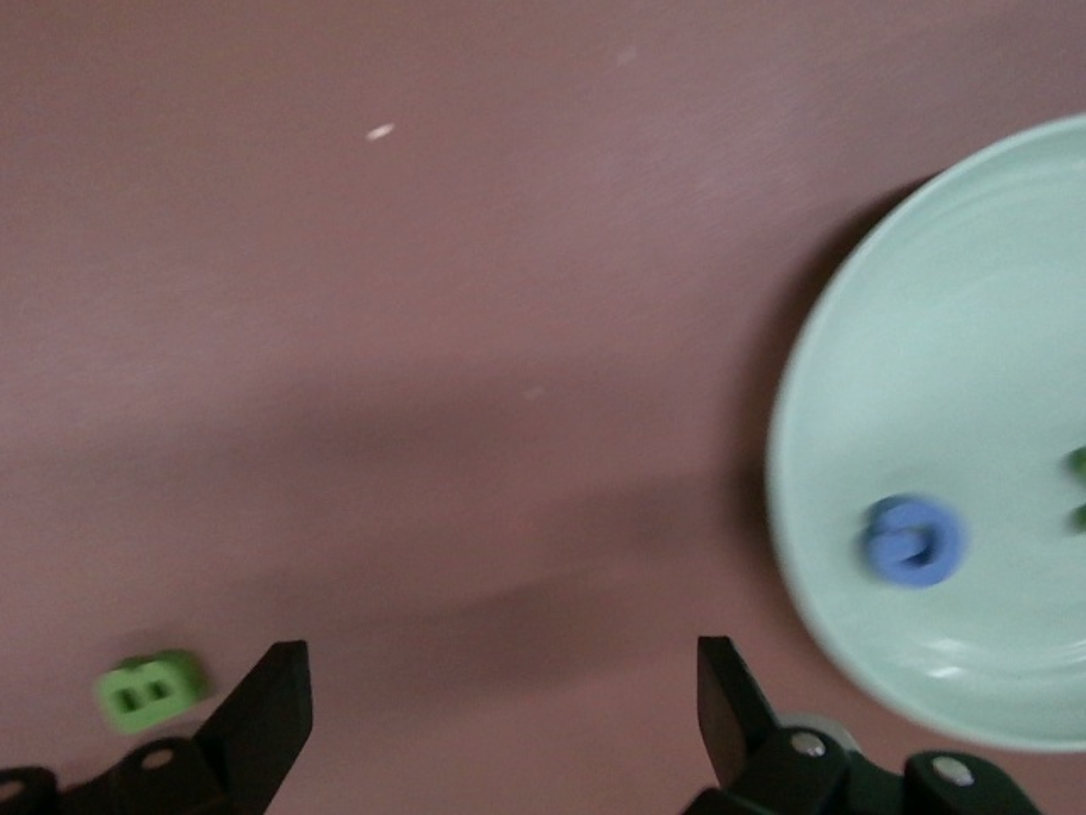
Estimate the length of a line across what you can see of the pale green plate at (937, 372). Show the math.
Physical size ≈ 17.1 cm
Edges: (927, 184), (927, 724)
Size in the image = 724 - 184 = 540 px
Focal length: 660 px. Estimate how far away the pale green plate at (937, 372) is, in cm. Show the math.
Distance from the camera = focal length * physical size / size in the image = 660 * 17.1 / 540 = 20.9 cm
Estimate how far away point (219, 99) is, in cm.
20.9
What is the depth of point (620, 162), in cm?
21.1
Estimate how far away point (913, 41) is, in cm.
20.5
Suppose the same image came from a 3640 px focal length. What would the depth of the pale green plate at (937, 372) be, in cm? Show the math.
Distance from the camera = focal length * physical size / size in the image = 3640 * 17.1 / 540 = 115.3 cm
